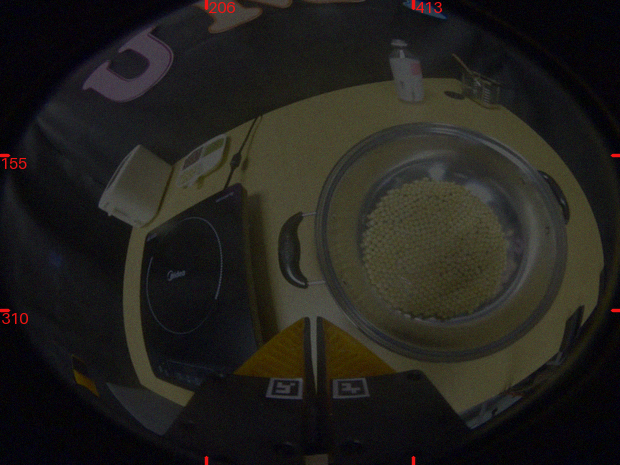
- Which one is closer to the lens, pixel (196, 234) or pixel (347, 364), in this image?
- Pixel (347, 364) sits closer.
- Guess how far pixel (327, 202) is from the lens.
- The camera is 0.201 m from pixel (327, 202).
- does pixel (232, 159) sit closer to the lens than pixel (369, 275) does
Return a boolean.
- False
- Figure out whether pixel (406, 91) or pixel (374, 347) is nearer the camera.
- That's pixel (374, 347).
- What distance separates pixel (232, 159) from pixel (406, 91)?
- Straight line: 0.388 m.
